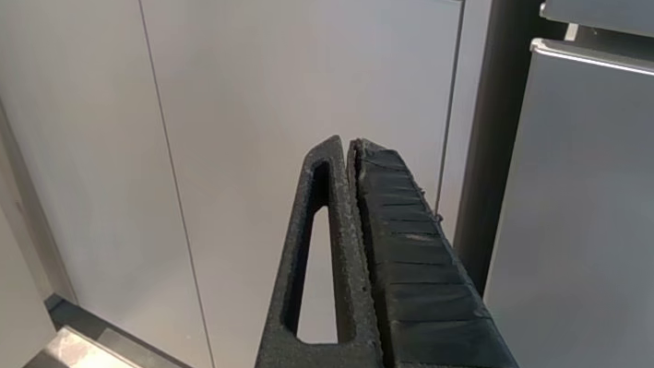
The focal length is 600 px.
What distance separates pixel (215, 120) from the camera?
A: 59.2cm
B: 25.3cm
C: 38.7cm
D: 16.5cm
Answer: A
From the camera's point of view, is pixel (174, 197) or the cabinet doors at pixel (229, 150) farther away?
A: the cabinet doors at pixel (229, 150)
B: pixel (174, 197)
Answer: B
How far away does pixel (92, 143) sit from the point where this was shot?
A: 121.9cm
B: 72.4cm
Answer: B
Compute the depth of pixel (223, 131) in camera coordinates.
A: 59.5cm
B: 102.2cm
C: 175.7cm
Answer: A
